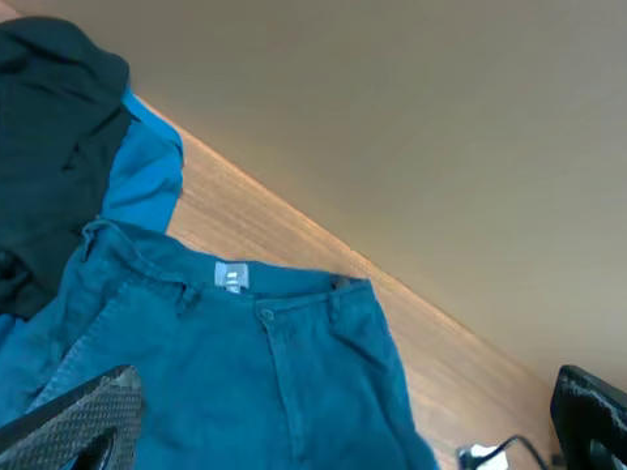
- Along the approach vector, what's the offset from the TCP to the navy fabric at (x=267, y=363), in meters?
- about 0.277 m
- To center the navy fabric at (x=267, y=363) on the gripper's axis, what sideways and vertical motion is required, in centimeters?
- left by 9.0 cm, then down by 25.1 cm
